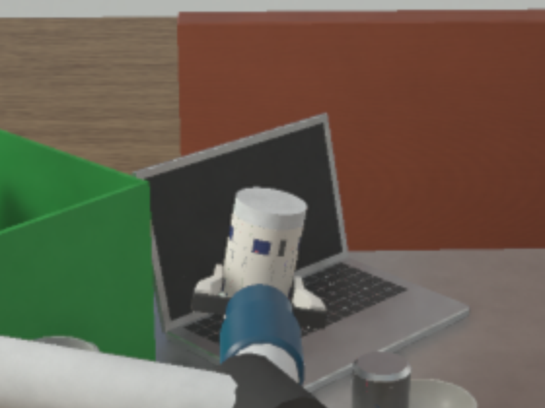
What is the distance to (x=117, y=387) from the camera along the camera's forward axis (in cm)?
99.6

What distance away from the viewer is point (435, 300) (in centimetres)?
161.8

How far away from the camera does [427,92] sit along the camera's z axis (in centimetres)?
279.8

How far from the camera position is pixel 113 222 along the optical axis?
1374 mm

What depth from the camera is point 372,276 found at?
167.7 cm

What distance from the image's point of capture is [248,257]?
1.23 metres

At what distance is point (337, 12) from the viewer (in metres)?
2.81

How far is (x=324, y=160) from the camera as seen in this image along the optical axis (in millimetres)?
1699

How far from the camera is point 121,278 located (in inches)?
55.22
